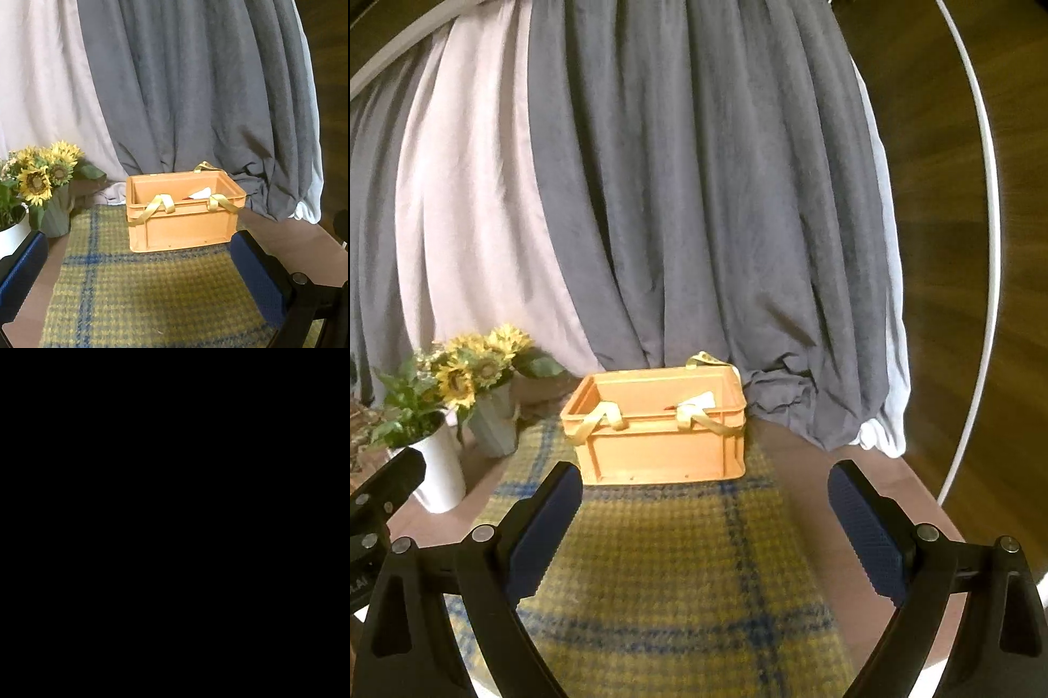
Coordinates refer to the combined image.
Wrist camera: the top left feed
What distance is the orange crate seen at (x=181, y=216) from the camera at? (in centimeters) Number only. 51.3
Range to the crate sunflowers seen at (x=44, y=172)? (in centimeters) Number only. 43.9
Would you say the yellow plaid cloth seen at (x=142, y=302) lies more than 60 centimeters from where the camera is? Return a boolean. false
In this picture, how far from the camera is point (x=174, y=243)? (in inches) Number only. 21.4
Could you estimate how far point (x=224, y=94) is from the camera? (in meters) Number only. 0.650
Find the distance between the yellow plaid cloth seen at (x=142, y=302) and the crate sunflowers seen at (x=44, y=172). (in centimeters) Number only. 35.2
